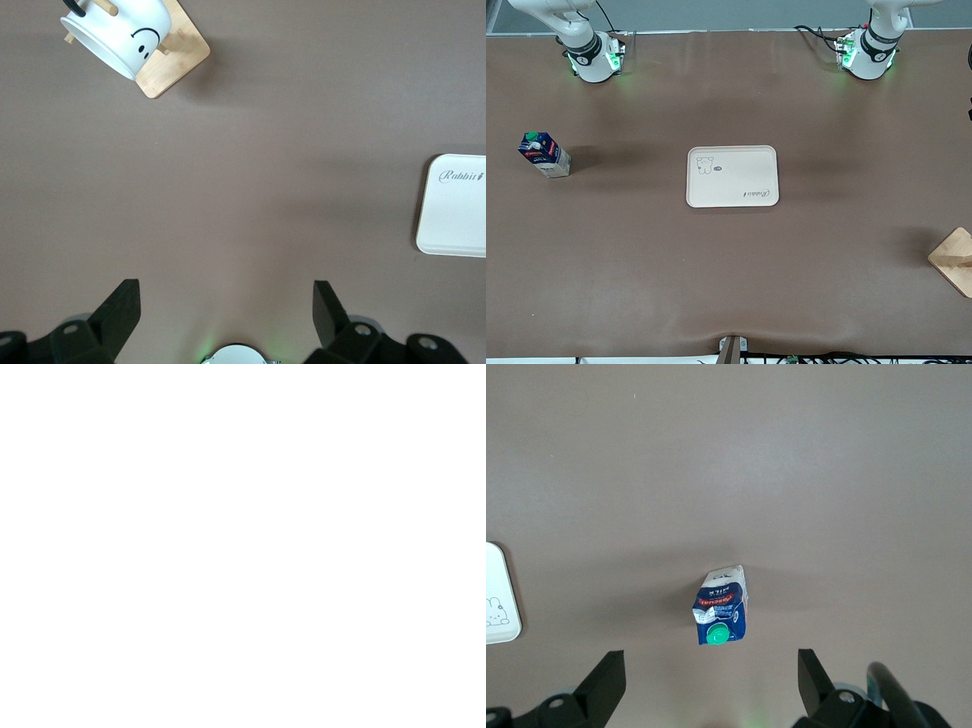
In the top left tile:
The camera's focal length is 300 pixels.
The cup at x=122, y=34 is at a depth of 315 millimetres.
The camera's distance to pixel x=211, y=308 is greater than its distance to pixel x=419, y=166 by 96 millimetres.
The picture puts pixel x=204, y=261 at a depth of 682 millimetres.
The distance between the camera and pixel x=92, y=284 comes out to 710 millimetres.
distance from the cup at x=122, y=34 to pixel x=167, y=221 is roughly 429 millimetres
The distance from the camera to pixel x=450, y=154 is 598 millimetres.
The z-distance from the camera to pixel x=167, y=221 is 666 millimetres.
